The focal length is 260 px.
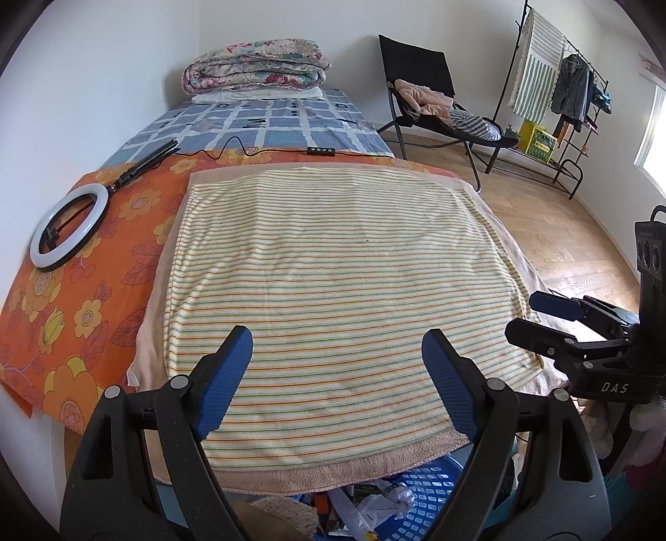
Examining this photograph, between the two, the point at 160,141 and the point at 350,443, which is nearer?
the point at 350,443

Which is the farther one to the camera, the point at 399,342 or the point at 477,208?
the point at 477,208

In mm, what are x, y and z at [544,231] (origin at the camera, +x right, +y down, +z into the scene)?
(1306, -198, 1192)

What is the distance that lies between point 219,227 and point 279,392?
0.253 metres

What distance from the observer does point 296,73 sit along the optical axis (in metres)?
1.002

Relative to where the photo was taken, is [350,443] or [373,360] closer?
[350,443]

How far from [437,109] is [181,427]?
147.2 cm

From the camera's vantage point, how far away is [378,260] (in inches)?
13.91

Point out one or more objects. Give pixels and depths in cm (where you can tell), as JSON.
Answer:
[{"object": "folded quilt", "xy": [254, 67], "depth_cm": 92.3}, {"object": "striped towel", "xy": [333, 282], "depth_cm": 31.8}, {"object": "clothes rack", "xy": [509, 78], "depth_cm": 119.6}, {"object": "blue plastic basket", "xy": [421, 495]}, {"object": "ring light", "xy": [68, 229]}, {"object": "black folding chair", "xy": [418, 65], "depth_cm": 124.4}]

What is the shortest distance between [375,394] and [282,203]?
0.313m

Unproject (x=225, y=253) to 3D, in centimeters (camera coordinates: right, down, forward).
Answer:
(-14.8, -1.3, 32.5)

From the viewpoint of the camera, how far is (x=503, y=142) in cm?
98.2

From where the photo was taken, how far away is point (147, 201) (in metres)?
0.401

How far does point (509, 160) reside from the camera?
1.866 m

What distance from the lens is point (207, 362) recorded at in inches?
3.02

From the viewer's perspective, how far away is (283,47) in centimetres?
86.0

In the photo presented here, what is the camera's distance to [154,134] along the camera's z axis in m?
0.699

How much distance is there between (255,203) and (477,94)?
2003mm
